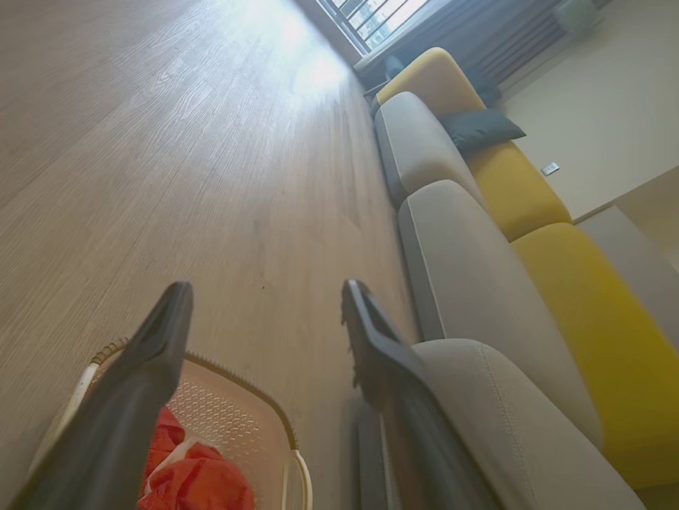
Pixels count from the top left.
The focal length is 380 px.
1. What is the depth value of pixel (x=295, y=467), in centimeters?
49.2
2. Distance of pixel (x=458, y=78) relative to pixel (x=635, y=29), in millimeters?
1295
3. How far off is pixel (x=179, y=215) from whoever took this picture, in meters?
0.758
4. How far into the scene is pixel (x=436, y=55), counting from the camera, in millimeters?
2668
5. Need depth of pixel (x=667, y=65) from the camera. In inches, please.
97.1
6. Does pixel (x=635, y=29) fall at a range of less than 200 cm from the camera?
No
